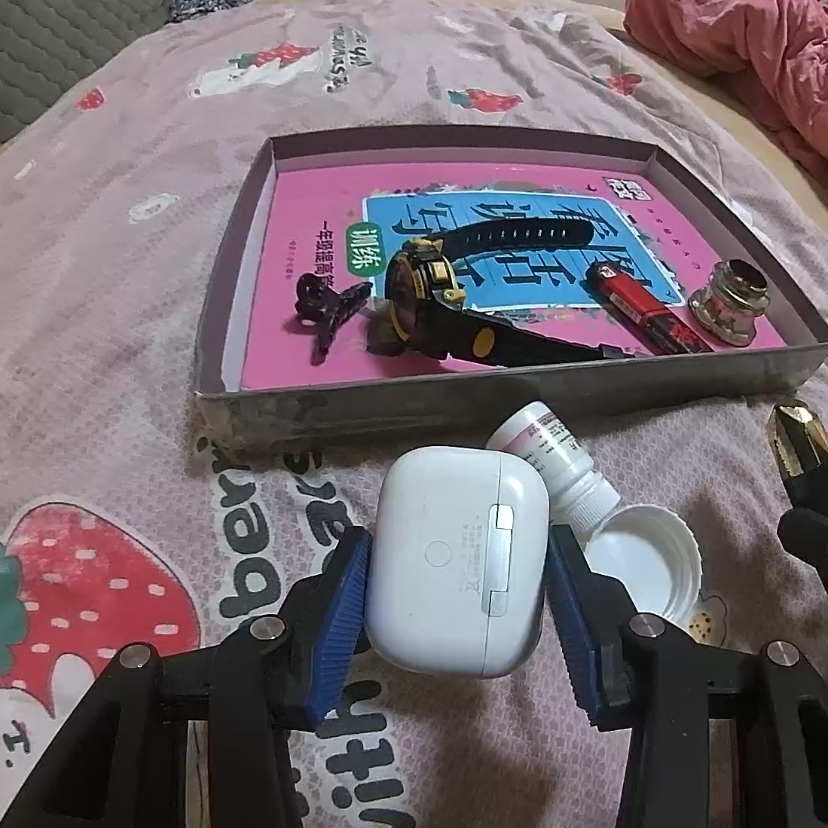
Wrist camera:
Poking the red lighter at x=643, y=316 so it moves toward the image's vertical centre line: right or left side? -> right
To drop the red lighter at x=643, y=316 out of the shot soonest, which way should the camera pan, right or left? -> left
